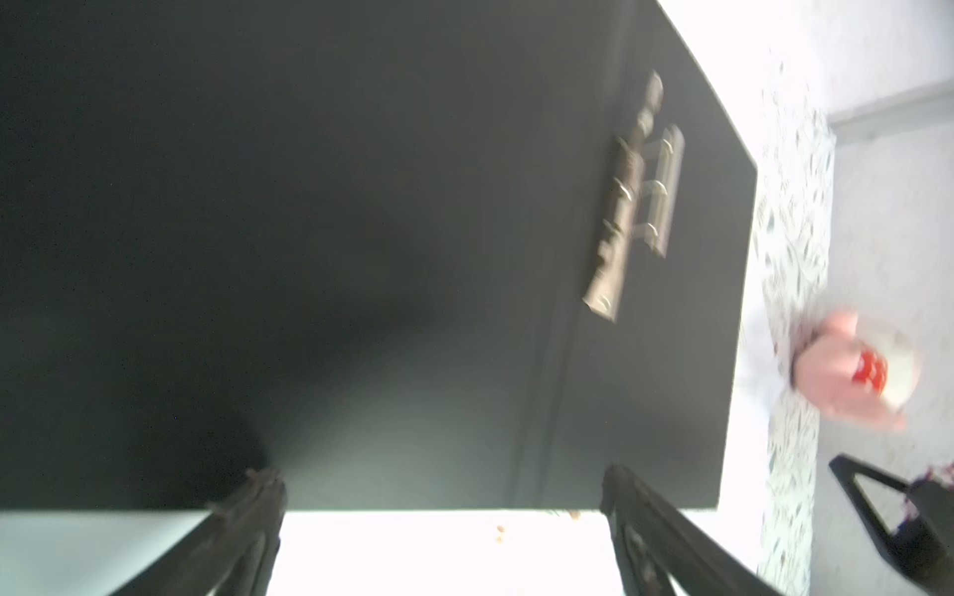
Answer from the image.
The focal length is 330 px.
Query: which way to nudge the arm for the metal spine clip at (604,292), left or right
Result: Right.
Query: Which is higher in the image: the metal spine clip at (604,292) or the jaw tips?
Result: The metal spine clip at (604,292).
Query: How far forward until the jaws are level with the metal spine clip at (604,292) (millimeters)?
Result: About 110 millimeters.
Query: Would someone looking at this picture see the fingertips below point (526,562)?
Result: No.
